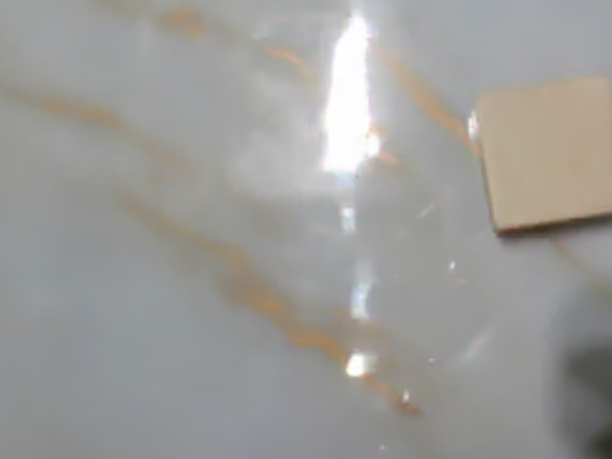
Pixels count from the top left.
Q: How far off is the surface at column 1, row 84 from whoever took this picture? Roughly is fine.
A: 0.29 m, roughly.
Q: Who's closer to the camera, the surface at column 121, row 194 or the surface at column 502, row 136?
A: It looks like the surface at column 502, row 136 is nearer.
Q: Looking at this photo, what's the depth of the surface at column 169, row 164? Roughly is fine.
A: 0.28 m or so.
Q: I want to know how far the surface at column 43, row 352 is from the surface at column 121, row 194. Roughly is fine.
A: About 0.04 m apart.
Q: does the camera sit more than 0.4 m from the surface at column 467, row 176
A: No.
